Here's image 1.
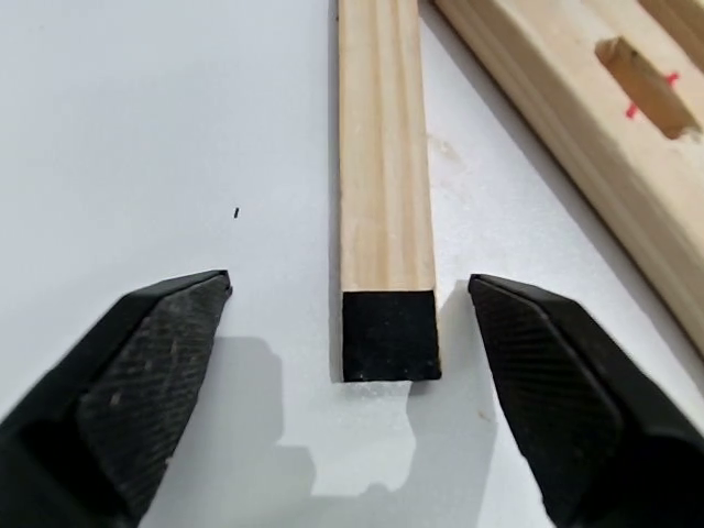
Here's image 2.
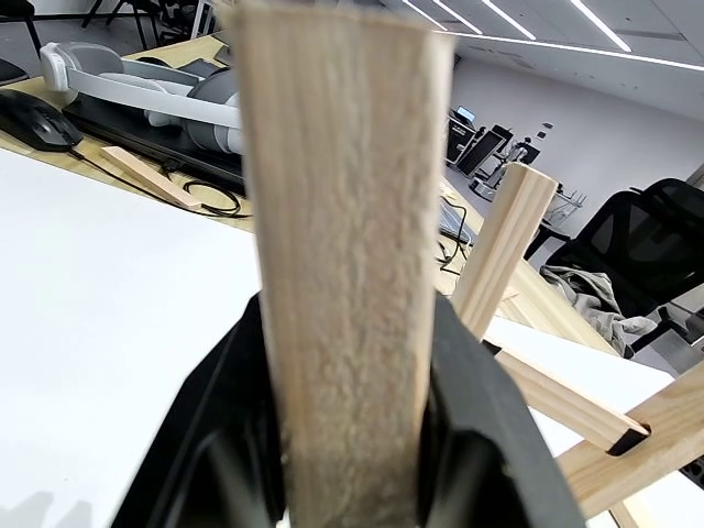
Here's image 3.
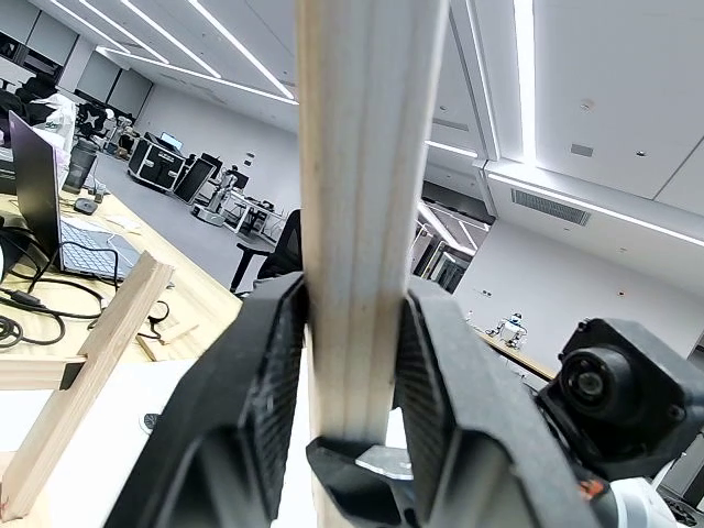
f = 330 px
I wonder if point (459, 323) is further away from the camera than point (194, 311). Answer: No.
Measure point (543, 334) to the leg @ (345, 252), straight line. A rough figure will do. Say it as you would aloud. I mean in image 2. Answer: Six hundred seventy millimetres.
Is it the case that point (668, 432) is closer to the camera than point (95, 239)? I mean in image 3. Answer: Yes.
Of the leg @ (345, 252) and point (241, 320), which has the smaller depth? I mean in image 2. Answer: The leg @ (345, 252).
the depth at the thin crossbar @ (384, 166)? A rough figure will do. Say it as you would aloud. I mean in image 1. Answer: One hundred three millimetres.
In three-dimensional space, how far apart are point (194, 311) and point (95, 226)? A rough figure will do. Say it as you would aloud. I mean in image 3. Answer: Five hundred thirty-eight millimetres.
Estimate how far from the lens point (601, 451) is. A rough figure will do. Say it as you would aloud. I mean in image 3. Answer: One hundred sixty-two millimetres.
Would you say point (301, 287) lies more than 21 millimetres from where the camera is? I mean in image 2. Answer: Yes.
